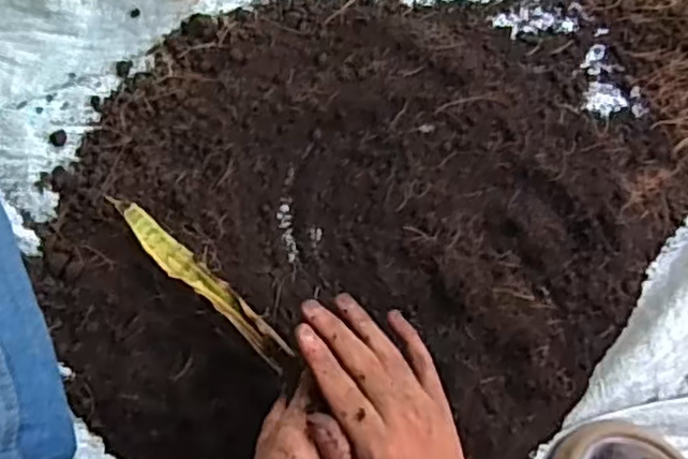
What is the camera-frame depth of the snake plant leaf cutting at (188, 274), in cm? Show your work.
Edge pixels: (105, 197), (289, 361)
Physical size across the line of sight: about 15.7 cm
Size in the image = sqrt((289 - 105)^2 + (361 - 197)^2) = 246 px
Focal length: about 720 px
Distance = focal length * physical size / size in the image = 720 * 15.7 / 246 = 46.0 cm
